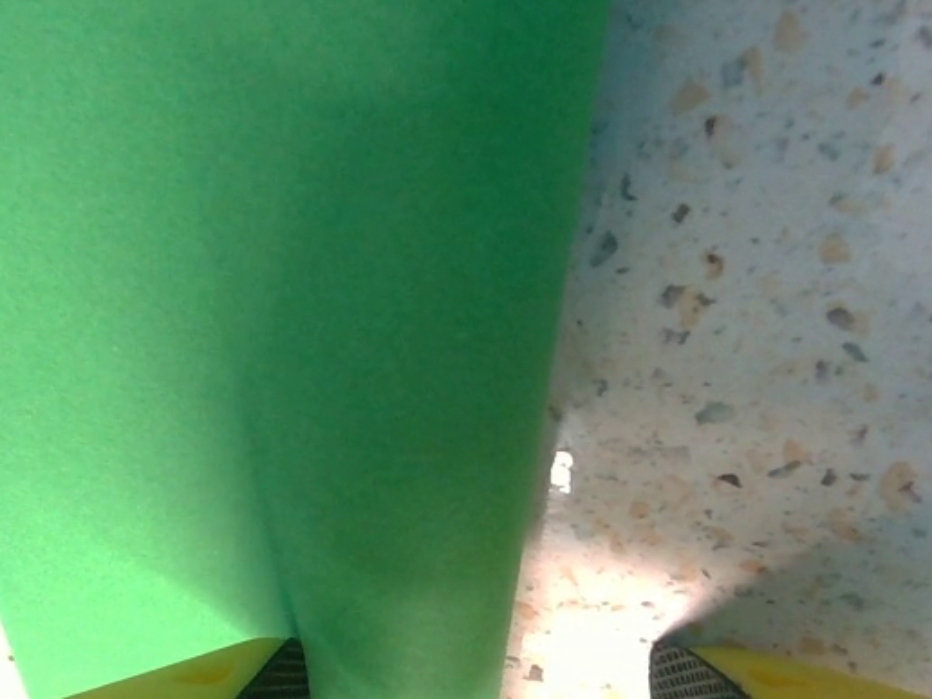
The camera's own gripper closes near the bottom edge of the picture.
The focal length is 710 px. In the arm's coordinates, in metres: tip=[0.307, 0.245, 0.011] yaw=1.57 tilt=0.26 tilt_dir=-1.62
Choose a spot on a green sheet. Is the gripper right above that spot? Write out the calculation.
Green sheet: at (237, 221)
Spot straight below the gripper: (491, 669)
Offset right in the picture ≈ -0.026 m
Offset up in the picture ≈ 0.058 m
Picture right, in the arm's axes = (cos(yaw), sin(yaw)) = (cos(1.57), sin(1.57)) = (0.001, 1.000)
Picture up, in the arm's axes = (-sin(yaw), cos(yaw)) = (-1.000, 0.001)
Move = offset right × picture right + offset up × picture up = -0.026 × (0.001, 1.000) + 0.058 × (-1.000, 0.001) = (-0.058, -0.026) m
New position = tip + move = (0.307, 0.245) + (-0.058, -0.026) = (0.249, 0.219) m
Length of the move = √((-0.058)² + (-0.026)²) = 0.064 m
Lined up (within 0.02 m)? 0.064 ≥ 0.02, so no
